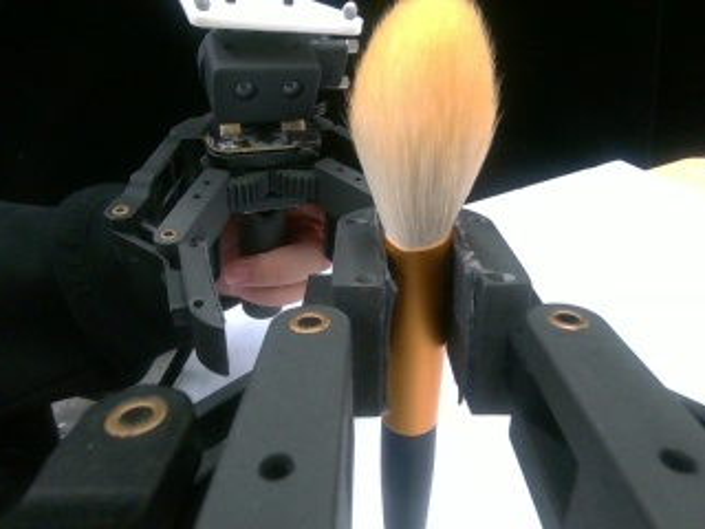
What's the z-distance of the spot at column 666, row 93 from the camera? ~1115 mm
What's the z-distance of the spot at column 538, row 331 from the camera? ~68 mm
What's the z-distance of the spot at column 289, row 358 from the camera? ~64 mm
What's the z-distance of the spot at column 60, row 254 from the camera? ~284 mm
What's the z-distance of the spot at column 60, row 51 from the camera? ~968 mm
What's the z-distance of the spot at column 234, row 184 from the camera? ~204 mm
